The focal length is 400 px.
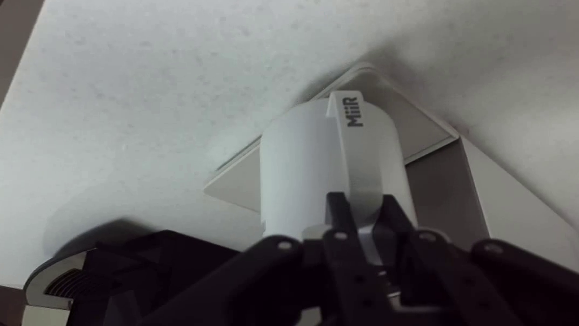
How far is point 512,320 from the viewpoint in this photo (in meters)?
0.082

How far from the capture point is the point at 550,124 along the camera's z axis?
29.6 cm

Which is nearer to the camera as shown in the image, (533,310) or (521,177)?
(533,310)

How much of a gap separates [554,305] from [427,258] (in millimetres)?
33

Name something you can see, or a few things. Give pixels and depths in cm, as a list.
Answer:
- mug [299,164]: 19.9 cm

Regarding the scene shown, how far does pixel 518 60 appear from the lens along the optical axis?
9.67 inches

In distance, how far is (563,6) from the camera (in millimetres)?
215

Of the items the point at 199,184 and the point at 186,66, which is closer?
the point at 186,66

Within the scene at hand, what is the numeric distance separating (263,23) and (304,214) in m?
0.110

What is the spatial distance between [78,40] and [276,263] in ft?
0.644

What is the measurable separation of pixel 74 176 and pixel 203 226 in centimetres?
14.1

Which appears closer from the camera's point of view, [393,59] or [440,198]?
[393,59]

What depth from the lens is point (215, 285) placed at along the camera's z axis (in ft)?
0.329

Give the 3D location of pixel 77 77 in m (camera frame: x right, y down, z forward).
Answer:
(-0.136, -0.055, 0.256)

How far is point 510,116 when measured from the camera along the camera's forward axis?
28.7 cm

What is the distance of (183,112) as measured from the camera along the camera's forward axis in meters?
0.283

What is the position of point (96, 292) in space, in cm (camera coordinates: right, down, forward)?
(-24.5, 16.4, 49.8)

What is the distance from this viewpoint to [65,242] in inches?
18.83
